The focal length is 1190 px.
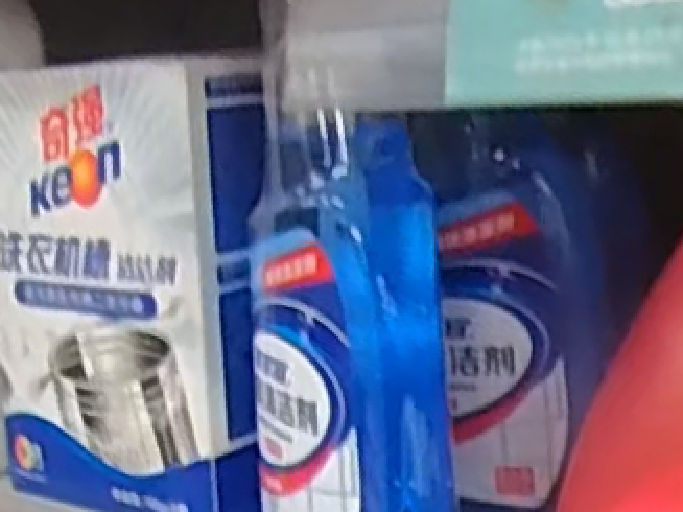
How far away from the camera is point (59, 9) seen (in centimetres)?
53.8

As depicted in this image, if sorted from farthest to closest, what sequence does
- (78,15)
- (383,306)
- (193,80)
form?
(78,15), (193,80), (383,306)

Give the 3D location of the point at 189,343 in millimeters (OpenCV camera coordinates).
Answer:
(-52, 30, 406)

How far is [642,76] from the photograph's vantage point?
8.88 inches

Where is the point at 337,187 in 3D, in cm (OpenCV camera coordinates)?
(-0.1, -2.0, 34.4)

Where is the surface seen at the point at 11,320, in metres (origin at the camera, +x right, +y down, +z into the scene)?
(-0.129, 0.025, 0.461)

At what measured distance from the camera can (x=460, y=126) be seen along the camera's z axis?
0.409 metres

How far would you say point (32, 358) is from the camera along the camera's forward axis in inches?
17.78

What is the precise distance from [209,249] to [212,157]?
3.1 cm

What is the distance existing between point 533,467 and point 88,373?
0.161m

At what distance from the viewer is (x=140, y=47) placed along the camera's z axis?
561mm

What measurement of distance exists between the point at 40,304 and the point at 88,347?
0.031 m

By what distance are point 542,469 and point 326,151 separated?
0.134 meters

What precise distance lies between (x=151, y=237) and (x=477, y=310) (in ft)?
0.369

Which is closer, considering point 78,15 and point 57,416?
point 57,416

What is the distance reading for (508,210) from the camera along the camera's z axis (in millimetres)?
392

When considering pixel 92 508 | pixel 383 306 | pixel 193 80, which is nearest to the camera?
pixel 383 306

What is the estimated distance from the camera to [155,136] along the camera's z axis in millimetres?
397

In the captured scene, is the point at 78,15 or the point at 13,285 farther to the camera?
the point at 78,15

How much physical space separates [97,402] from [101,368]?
15 mm

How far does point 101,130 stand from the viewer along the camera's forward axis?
418 millimetres

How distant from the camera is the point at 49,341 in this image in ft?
1.463

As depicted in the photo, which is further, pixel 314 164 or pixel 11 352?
pixel 11 352
